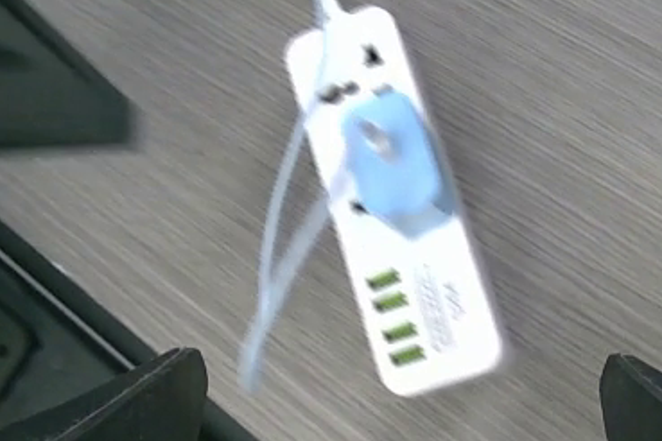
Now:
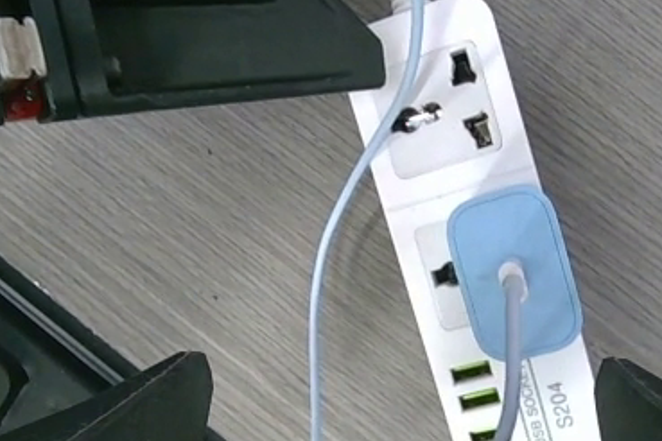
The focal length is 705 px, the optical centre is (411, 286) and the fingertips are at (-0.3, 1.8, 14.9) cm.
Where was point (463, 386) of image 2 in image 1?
[377, 293]
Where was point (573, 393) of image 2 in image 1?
[463, 289]
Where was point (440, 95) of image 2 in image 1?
[357, 76]
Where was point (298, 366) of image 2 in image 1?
[257, 315]
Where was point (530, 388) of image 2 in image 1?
[428, 288]
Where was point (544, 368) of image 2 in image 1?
[438, 270]
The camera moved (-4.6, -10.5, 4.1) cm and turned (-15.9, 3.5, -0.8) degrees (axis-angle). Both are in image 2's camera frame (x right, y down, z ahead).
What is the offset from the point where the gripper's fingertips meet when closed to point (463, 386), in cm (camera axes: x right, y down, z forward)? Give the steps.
In image 1: (377, 293)
Lens distortion: small
Corrected for the turn = (377, 293) rotated by (15.9, -3.5, 0.8) degrees = (333, 91)
Disparity in y = 91 - 386 = -295 px
Pixels from centre = 91 - 286 = -195 px
Depth = (focal length * move down - pixels from centre * move ahead) / disparity = (705 * (-10.5) - (-195) * 4.1) / (-295) = (-7402.5 - (-799.5)) / (-295) = -6603 / (-295) = 22.4 cm
Right of the camera = (x - centre x) * depth / focal length = (463 - 411) * 22.4 / 705 = 1.7 cm
Down from the camera = (y - centre y) * depth / focal length = (386 - 286) * 22.4 / 705 = 3.2 cm
From the fingertips = (right, down, depth) - fingertips = (1.7, 3.2, 22.4) - (-0.3, 1.8, 14.9) = (2.0, 1.4, 7.5) cm
Between the fingers? no
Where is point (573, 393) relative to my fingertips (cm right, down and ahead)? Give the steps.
In image 1: (463, 289)
Lens distortion: small
Corrected for the turn = (463, 289) rotated by (15.9, -3.5, 0.8) degrees = (422, 89)
Disparity in y = 89 - 393 = -304 px
Pixels from centre = 89 - 286 = -197 px
Depth = (focal length * move down - pixels from centre * move ahead) / disparity = (705 * (-10.5) - (-197) * 4.1) / (-304) = (-7402.5 - (-807.7)) / (-304) = -6594.8 / (-304) = 21.7 cm
Right of the camera = (x - centre x) * depth / focal length = (573 - 411) * 21.7 / 705 = 5.0 cm
Down from the camera = (y - centre y) * depth / focal length = (393 - 286) * 21.7 / 705 = 3.3 cm
From the fingertips = (right, down, depth) - fingertips = (5.0, 3.3, 21.7) - (-0.3, 1.8, 14.9) = (5.3, 1.5, 6.8) cm
Between the fingers? no
